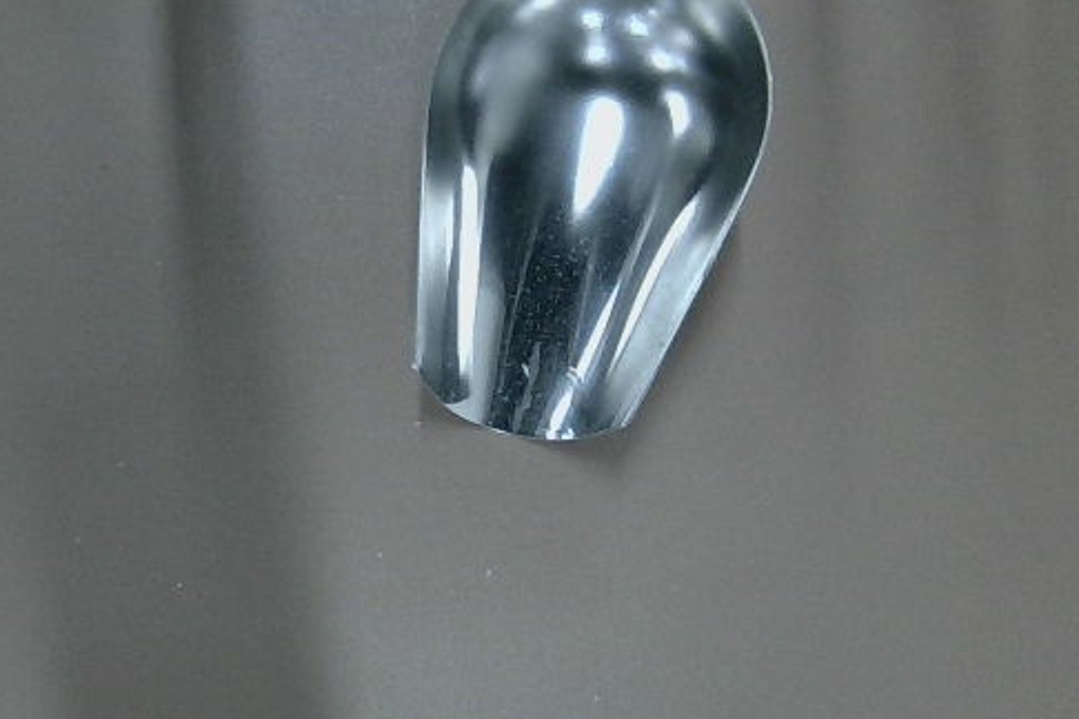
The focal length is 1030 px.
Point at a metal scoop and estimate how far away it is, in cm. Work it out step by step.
Position in the image: (598, 118)
Opposite edges: (427, 138), (741, 200)
Apparent span = sqrt((741 - 427)**2 + (200 - 138)**2) = 320 px
Real span ~ 9.4 cm
Distance = focal length * real span / apparent span = 1030 * 9.4 / 320 = 30.3 cm
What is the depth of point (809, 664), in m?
0.332
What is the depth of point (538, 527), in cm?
33.2
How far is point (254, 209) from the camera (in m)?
0.331
